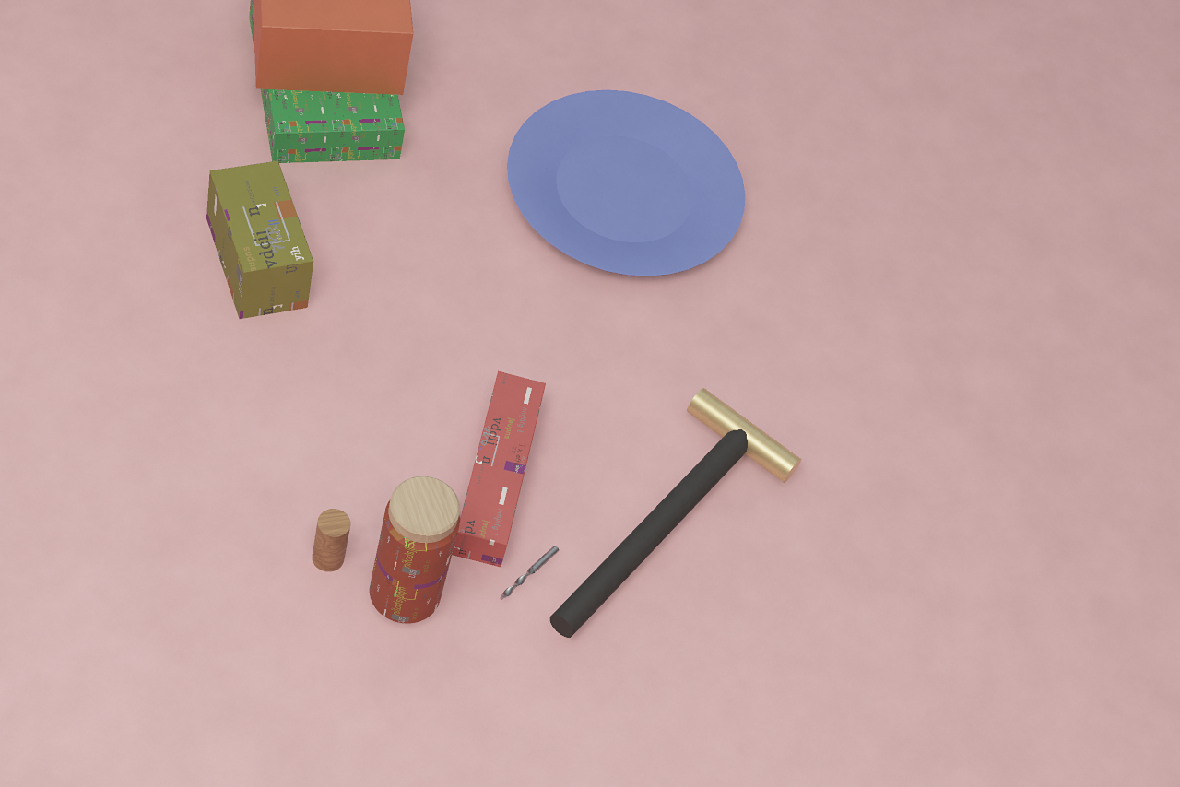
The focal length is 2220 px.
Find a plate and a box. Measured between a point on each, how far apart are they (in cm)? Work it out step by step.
Plate: pixel (626, 182), depth ≈ 216.5 cm
Box: pixel (499, 469), depth ≈ 190.2 cm
Offset in the image plane ≈ 29.4 cm
Depth offset = 216.5 − 190.2 = 26.3 cm
Distance = √(offset in the image plane² + depth offset²) = √(29.4² + 26.3²) = 39.4 cm
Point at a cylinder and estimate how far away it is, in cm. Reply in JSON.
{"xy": [331, 540], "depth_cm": 181.6}
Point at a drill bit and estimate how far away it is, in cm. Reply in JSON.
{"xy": [531, 570], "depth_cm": 188.8}
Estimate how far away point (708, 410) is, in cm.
199.8
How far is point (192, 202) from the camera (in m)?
2.057
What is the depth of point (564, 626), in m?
1.849
